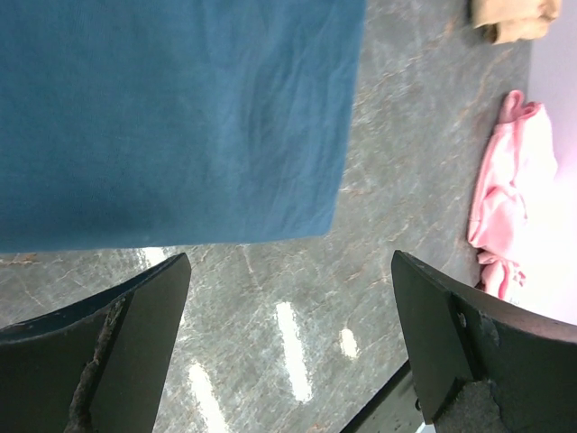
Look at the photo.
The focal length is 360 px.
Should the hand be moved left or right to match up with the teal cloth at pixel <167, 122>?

left

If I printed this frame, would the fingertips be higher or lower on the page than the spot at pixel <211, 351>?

higher

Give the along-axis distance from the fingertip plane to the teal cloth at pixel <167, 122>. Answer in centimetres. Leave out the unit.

5.0

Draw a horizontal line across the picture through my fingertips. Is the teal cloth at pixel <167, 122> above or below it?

above

